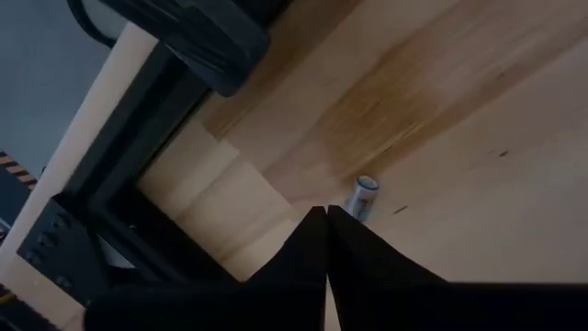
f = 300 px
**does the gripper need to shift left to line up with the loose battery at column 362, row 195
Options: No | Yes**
No

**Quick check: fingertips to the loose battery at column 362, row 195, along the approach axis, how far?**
1.1 centimeters

